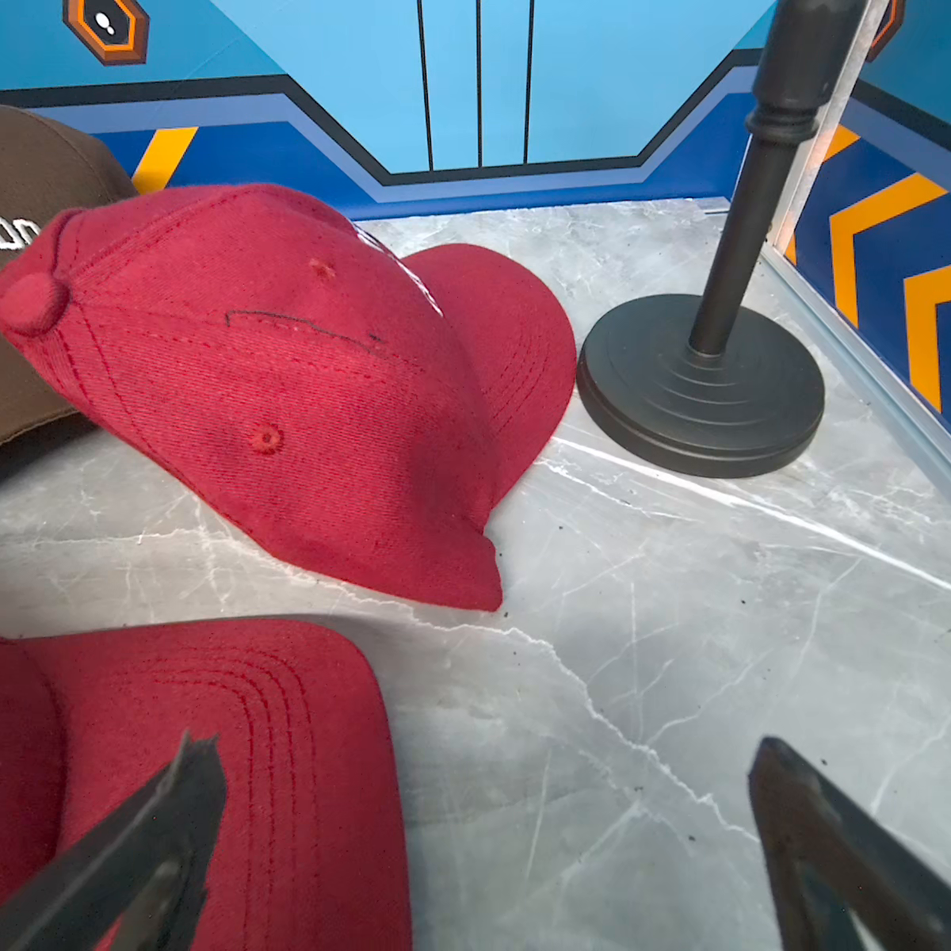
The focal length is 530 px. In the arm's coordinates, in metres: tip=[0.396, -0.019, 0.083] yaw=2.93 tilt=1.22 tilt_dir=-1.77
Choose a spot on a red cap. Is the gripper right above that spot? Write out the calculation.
Red cap: at (339, 384)
Spot straight below the gripper: (489, 851)
Error right in the image ~ -0.041 m
Error up in the image ~ 0.085 m
Image right, in the arm's axes = (cos(yaw), sin(yaw)) = (cos(2.93), sin(2.93)) = (-0.978, 0.210)
Image up, in the arm's axes = (-sin(yaw), cos(yaw)) = (-0.210, -0.978)
Move = error right * image right + error up * image up = -0.041 * (-0.978, 0.210) + 0.085 * (-0.210, -0.978) = (0.022, -0.092) m
New position = tip + move = (0.396, -0.019) + (0.022, -0.092) = (0.418, -0.111) m
Length of the move = sqrt(0.022**2 + (-0.092)**2) = 0.095 m
Lined up (within 0.02 m)? 0.095 >= 0.02, so no
